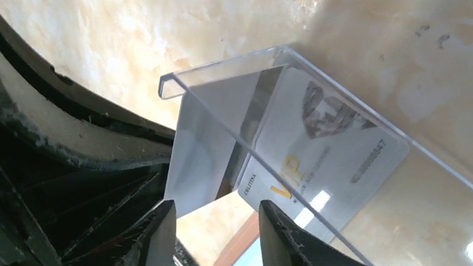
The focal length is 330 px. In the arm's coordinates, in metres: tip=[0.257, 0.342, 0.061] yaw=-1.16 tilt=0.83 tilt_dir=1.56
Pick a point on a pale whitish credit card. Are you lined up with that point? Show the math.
Pale whitish credit card: at (329, 151)
Going straight down, the gripper lands at: (271, 171)
Gap right in the image ≈ 0.027 m
Gap up in the image ≈ 0.022 m
Image right, in the arm's axes = (cos(yaw), sin(yaw)) = (cos(-1.16), sin(-1.16)) = (0.399, -0.917)
Image up, in the arm's axes = (-sin(yaw), cos(yaw)) = (0.917, 0.399)
Move = gap right · image right + gap up · image up = 0.027 · (0.399, -0.917) + 0.022 · (0.917, 0.399) = (0.031, -0.016) m
Goal = tip + move = (0.257, 0.342) + (0.031, -0.016) = (0.288, 0.326) m
Length of the move = √(0.031² + (-0.016)²) = 0.035 m
Lined up (within 0.02 m)? 0.035 ≥ 0.02, so no
